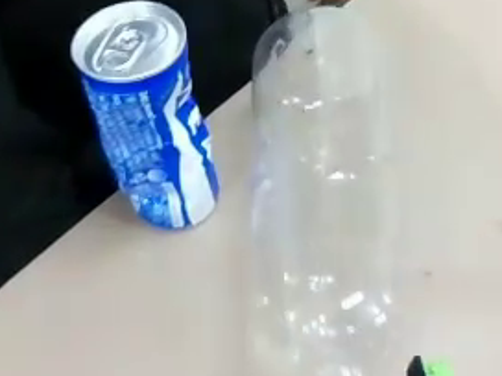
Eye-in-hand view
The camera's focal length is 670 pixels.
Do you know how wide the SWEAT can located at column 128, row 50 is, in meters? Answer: 0.049 meters
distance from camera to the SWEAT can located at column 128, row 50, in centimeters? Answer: 28.9 centimeters
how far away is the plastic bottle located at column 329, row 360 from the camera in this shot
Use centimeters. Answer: 26.5 centimeters
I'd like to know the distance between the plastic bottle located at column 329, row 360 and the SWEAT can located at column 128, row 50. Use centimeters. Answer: 15.8 centimeters
